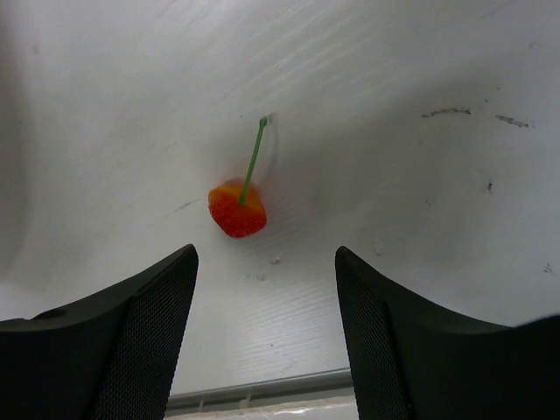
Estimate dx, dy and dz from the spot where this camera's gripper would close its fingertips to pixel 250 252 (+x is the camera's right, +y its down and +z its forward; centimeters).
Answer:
(-0.8, 0.2, 2.1)

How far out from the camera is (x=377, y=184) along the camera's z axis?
134 mm

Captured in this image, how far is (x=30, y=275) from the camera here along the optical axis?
0.217 metres

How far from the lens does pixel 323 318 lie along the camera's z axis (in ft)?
0.642

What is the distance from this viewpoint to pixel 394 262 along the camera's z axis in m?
0.160

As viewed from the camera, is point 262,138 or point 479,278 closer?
point 262,138

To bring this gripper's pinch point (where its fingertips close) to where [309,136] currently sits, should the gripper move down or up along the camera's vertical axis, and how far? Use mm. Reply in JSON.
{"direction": "up", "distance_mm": 45}

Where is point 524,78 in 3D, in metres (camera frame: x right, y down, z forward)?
(0.074, -0.042, 0.103)

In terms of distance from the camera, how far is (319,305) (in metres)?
0.189

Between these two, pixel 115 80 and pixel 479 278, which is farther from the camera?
pixel 479 278

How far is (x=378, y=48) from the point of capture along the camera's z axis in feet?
0.341

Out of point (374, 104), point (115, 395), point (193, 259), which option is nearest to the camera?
point (115, 395)

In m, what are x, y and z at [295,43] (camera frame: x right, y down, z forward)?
(0.005, -0.054, 0.107)

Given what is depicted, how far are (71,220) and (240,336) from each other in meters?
0.122

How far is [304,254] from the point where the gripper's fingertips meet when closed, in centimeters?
2.4

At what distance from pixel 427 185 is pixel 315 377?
181mm

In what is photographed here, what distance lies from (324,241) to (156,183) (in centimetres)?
8.0

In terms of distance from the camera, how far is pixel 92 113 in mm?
134

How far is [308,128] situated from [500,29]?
0.206ft

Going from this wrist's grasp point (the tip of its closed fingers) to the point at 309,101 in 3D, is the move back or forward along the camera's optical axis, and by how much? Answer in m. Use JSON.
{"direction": "back", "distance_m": 0.031}

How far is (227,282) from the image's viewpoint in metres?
0.189

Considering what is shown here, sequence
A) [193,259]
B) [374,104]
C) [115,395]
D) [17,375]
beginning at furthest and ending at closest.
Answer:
[193,259] > [374,104] > [115,395] > [17,375]

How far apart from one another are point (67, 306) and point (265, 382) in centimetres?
21.6

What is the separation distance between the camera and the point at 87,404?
2.75 inches

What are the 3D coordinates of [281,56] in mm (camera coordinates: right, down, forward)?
(0, -51, 110)

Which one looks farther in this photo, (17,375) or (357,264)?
(357,264)

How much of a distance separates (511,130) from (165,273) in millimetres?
124
